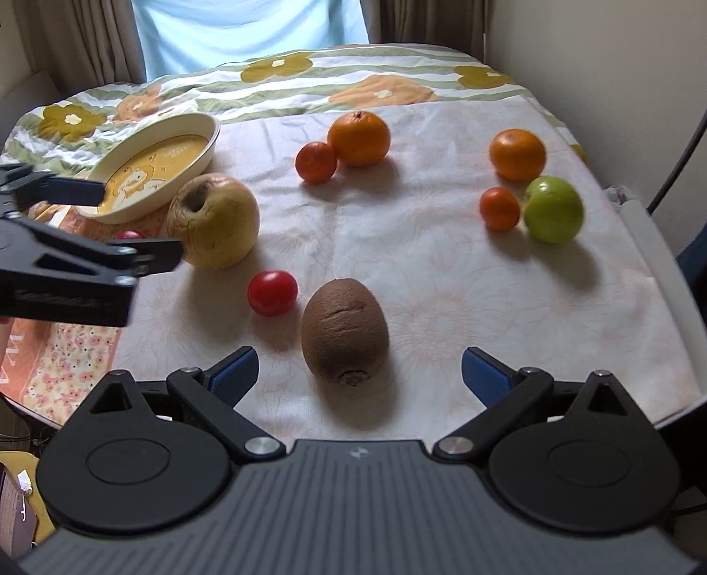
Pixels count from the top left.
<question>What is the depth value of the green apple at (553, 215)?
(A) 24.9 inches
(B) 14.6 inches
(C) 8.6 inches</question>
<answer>(C)</answer>
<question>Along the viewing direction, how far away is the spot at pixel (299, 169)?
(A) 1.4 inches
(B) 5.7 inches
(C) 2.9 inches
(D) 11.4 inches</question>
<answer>(D)</answer>
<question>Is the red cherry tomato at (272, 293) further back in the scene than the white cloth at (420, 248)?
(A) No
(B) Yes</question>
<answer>(A)</answer>
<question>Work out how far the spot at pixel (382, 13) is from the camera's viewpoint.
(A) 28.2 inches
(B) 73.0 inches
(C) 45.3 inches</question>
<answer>(C)</answer>
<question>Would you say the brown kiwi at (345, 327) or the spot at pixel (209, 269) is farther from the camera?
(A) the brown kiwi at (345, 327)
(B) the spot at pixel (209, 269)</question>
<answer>(B)</answer>
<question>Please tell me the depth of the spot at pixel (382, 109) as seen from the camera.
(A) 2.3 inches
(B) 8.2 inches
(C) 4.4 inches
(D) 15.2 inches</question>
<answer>(D)</answer>
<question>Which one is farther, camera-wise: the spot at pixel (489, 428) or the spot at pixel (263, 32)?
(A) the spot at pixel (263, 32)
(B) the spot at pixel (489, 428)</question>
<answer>(A)</answer>
